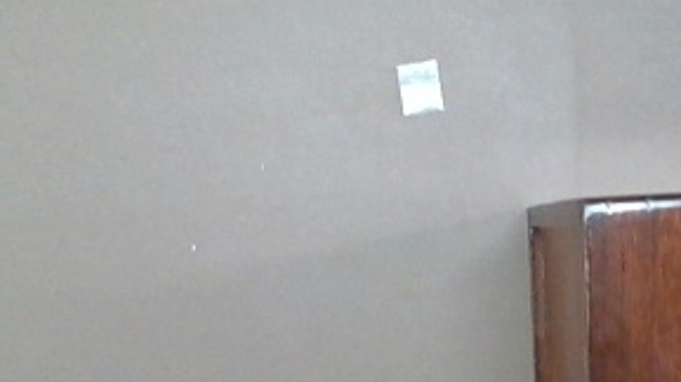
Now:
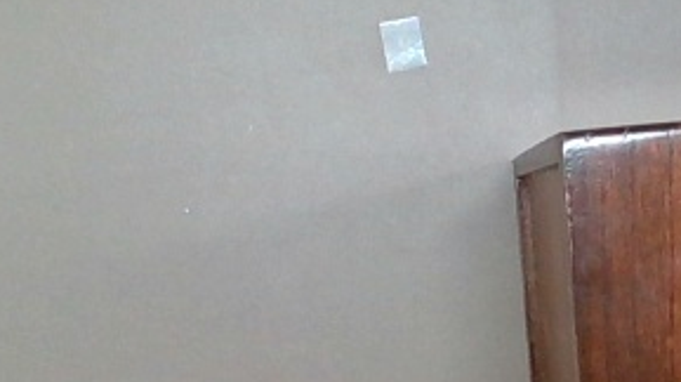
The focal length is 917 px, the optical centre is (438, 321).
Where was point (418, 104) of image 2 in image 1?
[432, 149]
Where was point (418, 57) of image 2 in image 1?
[435, 102]
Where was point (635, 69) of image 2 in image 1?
[654, 121]
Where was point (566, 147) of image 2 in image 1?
[587, 212]
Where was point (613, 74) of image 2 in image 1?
[632, 125]
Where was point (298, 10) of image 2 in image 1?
[314, 49]
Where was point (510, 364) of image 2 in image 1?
out of view
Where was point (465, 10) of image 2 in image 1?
[484, 56]
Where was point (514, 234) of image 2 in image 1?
[526, 284]
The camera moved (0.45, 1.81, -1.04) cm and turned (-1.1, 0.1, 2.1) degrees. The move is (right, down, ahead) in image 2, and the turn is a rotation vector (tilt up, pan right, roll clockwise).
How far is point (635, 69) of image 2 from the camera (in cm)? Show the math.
Same point in image 1: (654, 121)
Lens distortion: small
With the camera's turn undone = (654, 121) rotated by (1.1, -0.1, -2.1) degrees = (645, 95)
Disparity in y = 95 - 69 = 26 px
Pixels from centre = 95 - 321 = -226 px
Depth = (focal length * move down - pixels from centre * move ahead) / disparity = (917 * 1.81 - (-226) * (-1.04)) / 26 = (1659.77 - 235.04) / 26 = 1424.73 / 26 = 54.8 cm
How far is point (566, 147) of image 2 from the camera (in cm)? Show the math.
Same point in image 1: (587, 212)
Lens distortion: small
With the camera's turn undone = (587, 212) rotated by (1.1, -0.1, -2.1) degrees = (581, 189)
Disparity in y = 189 - 147 = 42 px
Pixels from centre = 189 - 321 = -132 px
Depth = (focal length * move down - pixels from centre * move ahead) / disparity = (917 * 1.81 - (-132) * (-1.04)) / 42 = (1659.77 - 137.28) / 42 = 1522.49 / 42 = 36.2 cm
